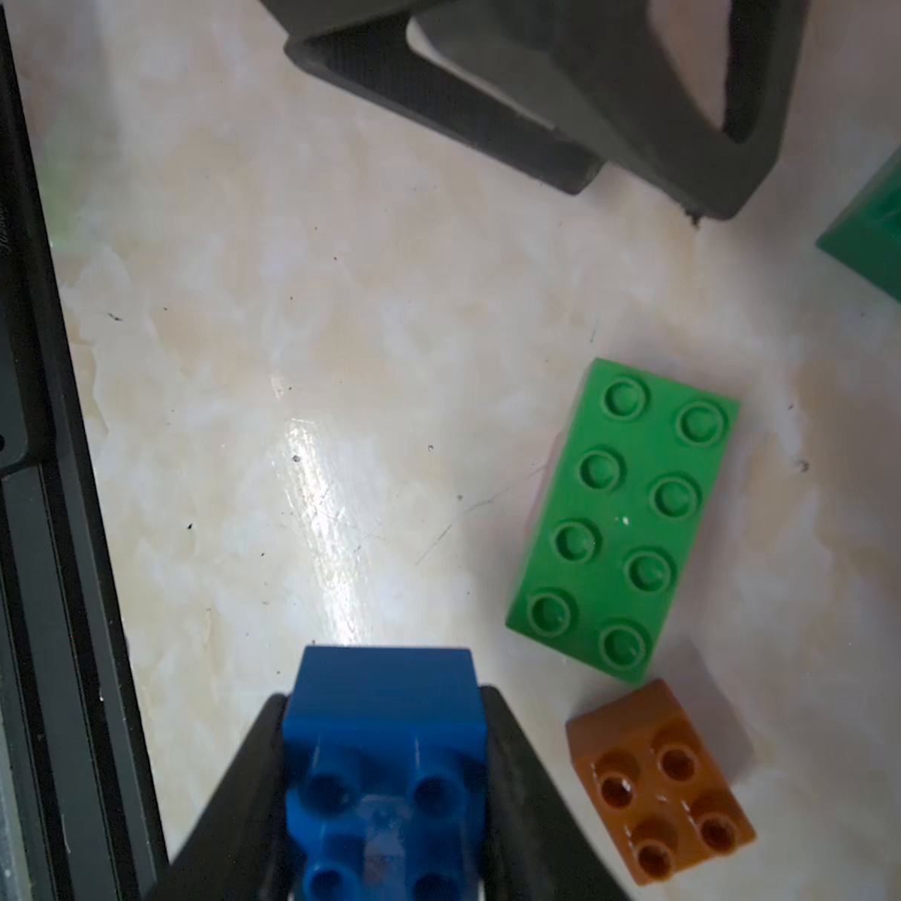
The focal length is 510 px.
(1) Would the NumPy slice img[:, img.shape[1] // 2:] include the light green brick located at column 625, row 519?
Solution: Yes
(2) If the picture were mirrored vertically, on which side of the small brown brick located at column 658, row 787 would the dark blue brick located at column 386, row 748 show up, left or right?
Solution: Left
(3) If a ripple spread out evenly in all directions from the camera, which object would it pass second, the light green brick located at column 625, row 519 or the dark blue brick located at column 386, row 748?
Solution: The light green brick
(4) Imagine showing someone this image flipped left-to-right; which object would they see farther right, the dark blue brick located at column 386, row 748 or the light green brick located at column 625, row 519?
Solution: The dark blue brick
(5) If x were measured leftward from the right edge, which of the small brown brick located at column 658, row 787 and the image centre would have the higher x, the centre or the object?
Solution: The centre
